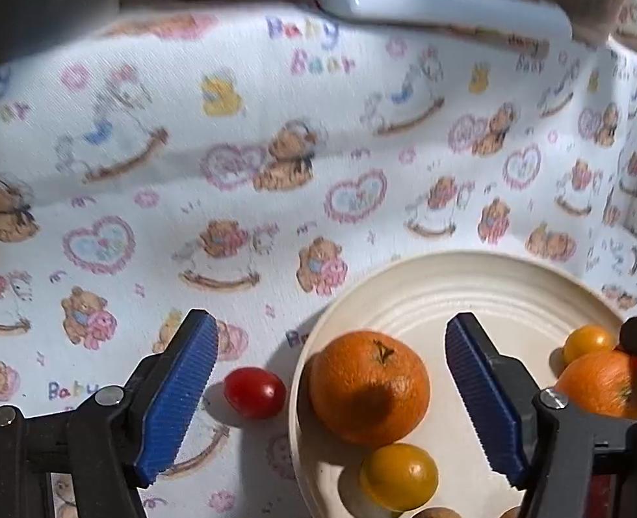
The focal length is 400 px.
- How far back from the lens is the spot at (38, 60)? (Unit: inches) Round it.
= 4
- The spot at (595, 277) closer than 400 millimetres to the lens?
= Yep
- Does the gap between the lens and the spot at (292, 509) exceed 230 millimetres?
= Nope
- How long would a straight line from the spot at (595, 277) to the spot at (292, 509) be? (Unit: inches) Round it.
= 12
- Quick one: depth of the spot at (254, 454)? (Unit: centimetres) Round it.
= 16
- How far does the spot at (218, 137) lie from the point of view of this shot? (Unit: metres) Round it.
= 0.15
